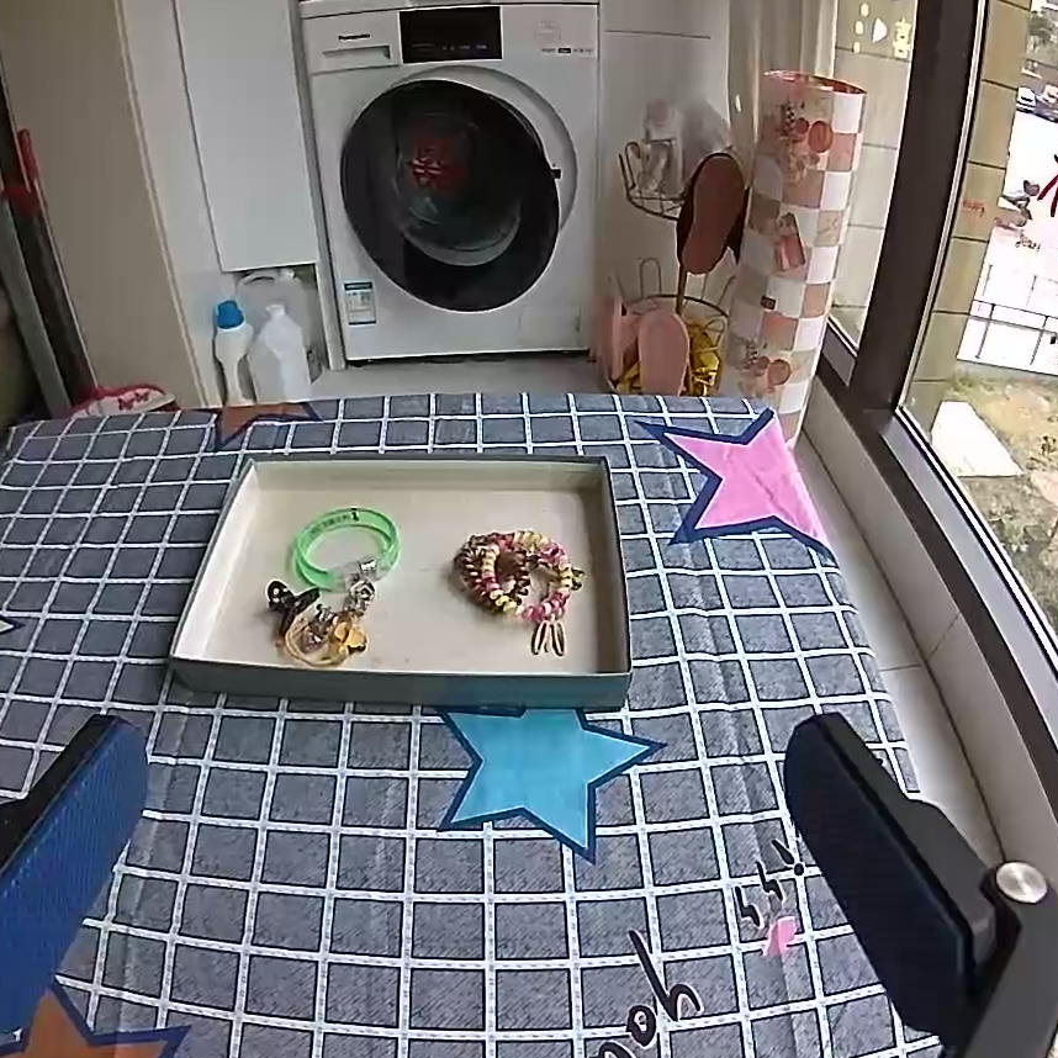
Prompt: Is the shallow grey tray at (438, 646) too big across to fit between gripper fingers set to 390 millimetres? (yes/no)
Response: No.

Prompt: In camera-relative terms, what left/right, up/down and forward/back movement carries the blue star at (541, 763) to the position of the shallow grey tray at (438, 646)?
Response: 63 millimetres to the left; 59 millimetres up; 66 millimetres forward.

